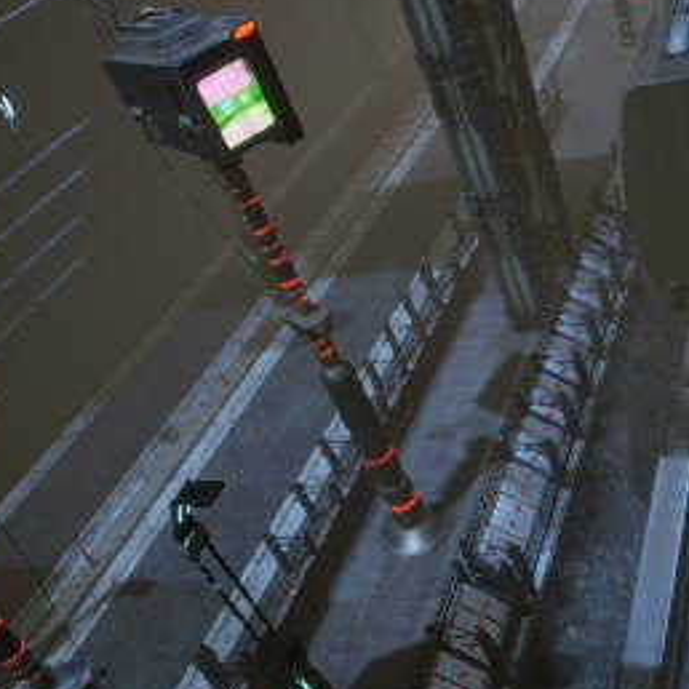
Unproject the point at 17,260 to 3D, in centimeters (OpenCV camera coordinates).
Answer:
(-827, -212, 2314)

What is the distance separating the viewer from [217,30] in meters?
10.5

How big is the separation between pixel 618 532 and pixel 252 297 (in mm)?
14341

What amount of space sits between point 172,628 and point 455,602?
561 centimetres

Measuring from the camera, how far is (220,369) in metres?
23.4

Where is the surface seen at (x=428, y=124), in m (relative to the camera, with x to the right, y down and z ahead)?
(3.30, -8.18, 31.95)

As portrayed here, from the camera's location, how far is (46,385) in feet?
78.4

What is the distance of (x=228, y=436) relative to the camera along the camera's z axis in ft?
67.9

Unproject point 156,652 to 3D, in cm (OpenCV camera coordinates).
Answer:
(-336, 568, 1601)

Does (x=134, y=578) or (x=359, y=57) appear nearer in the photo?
(x=134, y=578)

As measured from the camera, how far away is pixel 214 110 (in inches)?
405

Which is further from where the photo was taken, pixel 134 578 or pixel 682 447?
pixel 134 578

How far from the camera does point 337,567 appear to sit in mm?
15760

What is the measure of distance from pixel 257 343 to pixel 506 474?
34.2 ft

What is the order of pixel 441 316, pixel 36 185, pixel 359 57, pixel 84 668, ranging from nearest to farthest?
pixel 84 668
pixel 441 316
pixel 36 185
pixel 359 57

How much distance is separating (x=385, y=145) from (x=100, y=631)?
20.6 meters

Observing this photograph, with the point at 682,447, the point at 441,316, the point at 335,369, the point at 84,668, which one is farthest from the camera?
the point at 441,316

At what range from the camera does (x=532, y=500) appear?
14628mm

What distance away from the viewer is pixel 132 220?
26469mm

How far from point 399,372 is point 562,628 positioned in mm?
7484

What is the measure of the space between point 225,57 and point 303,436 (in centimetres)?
1078

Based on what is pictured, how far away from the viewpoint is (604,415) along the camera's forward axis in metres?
16.5

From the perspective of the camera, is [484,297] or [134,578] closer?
[134,578]
